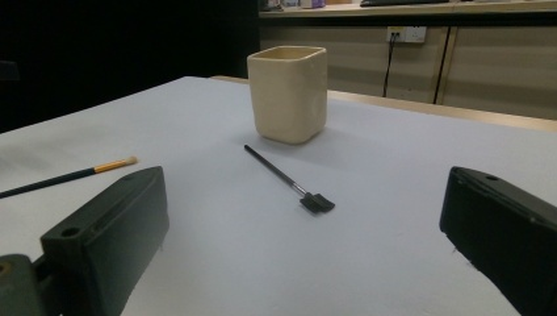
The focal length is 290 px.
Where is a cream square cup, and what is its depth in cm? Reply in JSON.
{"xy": [288, 92], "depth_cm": 33.4}
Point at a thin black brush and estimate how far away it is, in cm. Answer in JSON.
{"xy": [287, 179], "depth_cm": 30.5}
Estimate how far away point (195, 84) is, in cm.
67.9
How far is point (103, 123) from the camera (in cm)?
50.2
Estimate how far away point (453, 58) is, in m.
1.29
